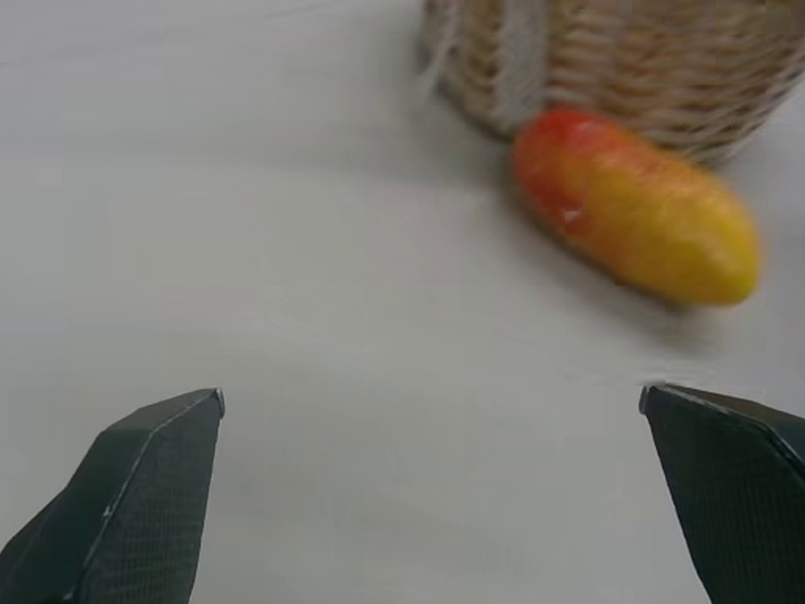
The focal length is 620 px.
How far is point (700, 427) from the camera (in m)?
0.085
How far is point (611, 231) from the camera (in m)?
0.239
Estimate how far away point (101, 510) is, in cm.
6.2
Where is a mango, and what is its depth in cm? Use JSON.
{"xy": [636, 209], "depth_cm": 23.5}
